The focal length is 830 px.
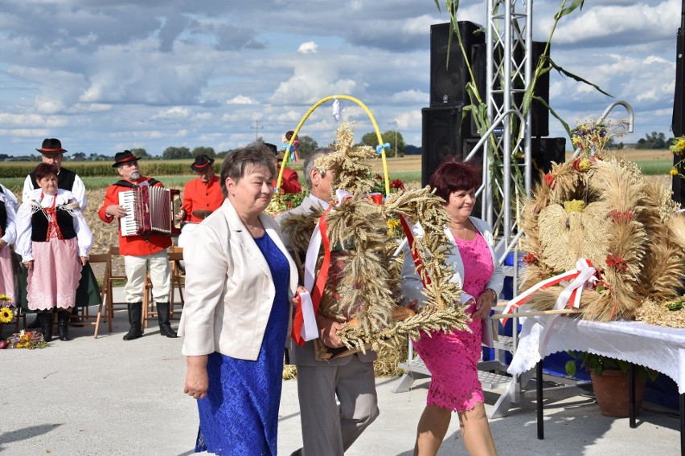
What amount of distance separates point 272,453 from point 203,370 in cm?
52

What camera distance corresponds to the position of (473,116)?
23.1 feet

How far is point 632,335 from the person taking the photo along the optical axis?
468 centimetres

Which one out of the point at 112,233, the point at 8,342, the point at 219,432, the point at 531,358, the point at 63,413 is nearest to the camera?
the point at 219,432

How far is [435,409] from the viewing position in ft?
14.1

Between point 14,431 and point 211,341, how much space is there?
3.16 metres

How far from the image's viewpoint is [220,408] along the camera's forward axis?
352 centimetres

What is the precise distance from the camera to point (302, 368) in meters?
3.88

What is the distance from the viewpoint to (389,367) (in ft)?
23.0

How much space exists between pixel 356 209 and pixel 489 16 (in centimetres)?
370

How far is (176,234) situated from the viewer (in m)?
9.44

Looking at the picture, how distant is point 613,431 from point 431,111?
365 centimetres

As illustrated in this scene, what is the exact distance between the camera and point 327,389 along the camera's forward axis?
383cm

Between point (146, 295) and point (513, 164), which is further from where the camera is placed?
point (146, 295)

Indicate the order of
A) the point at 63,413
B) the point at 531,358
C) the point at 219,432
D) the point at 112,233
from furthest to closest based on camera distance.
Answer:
the point at 112,233 > the point at 63,413 > the point at 531,358 > the point at 219,432

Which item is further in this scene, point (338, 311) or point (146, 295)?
point (146, 295)

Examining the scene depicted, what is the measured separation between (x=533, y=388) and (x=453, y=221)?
2.45 metres

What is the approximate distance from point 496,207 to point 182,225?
437 cm

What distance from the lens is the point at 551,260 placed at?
16.9ft

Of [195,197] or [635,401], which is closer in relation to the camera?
[635,401]

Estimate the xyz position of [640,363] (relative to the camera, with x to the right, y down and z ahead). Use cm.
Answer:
(171, 78, 476)

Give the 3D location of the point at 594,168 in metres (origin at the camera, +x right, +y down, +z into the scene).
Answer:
(1.58, -0.37, 5.18)

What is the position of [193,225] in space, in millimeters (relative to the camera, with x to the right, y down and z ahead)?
(-1717, -32, 9547)
